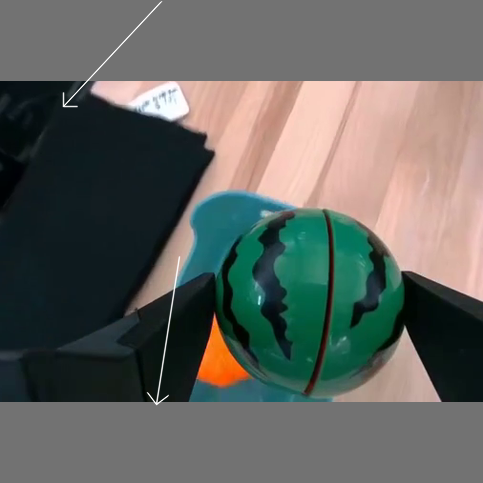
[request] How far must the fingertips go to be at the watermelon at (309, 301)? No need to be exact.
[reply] 30 mm in a straight line.
